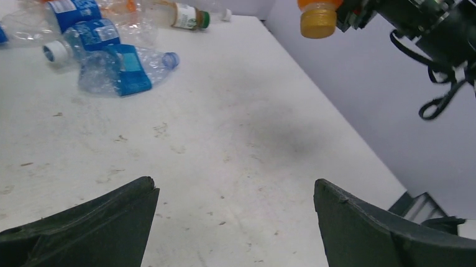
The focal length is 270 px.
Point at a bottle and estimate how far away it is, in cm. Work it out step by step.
Position in the image: (124, 69)
Opposite edges: (81, 65), (167, 76)
Apparent size = √((167 − 81)² + (76 − 65)²) = 87 px
Actual size ≈ 15.6 cm
Depth = focal length × actual size ÷ apparent size = 270 × 15.6 ÷ 87 = 48.4 cm
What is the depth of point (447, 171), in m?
0.661
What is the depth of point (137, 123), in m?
0.456
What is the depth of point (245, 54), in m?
0.729
